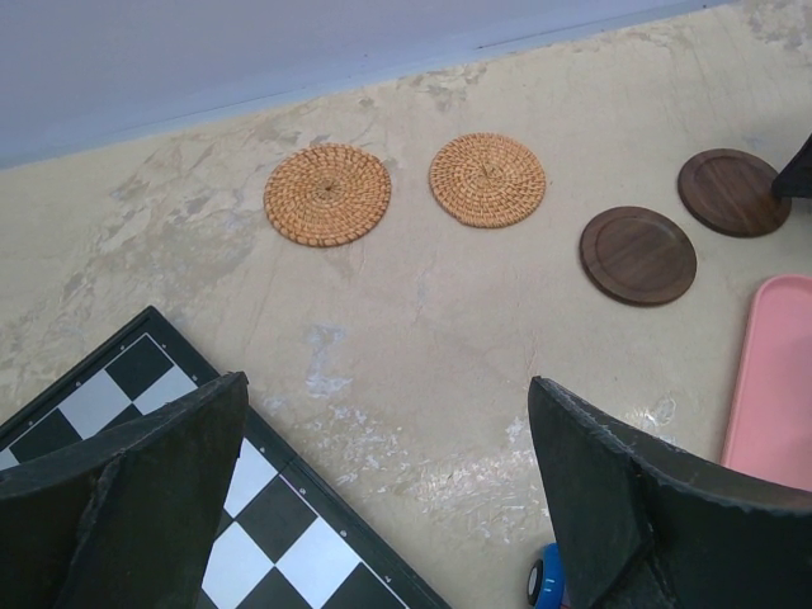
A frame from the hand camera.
The side of the image the dark brown coaster at x=638, y=256 must move toward to reach the pink plastic tray at x=768, y=444 is the right.
To place the pink plastic tray at x=768, y=444 at the woven coaster at x=327, y=193, the robot would have to move it horizontally to the left in the image.
Looking at the image, the dark brown coaster at x=638, y=256 is positioned relative to the pink plastic tray at x=768, y=444 in this vertical direction: up.
Vertical direction in the photo, the woven coaster at x=327, y=193 to the pink plastic tray at x=768, y=444: down.
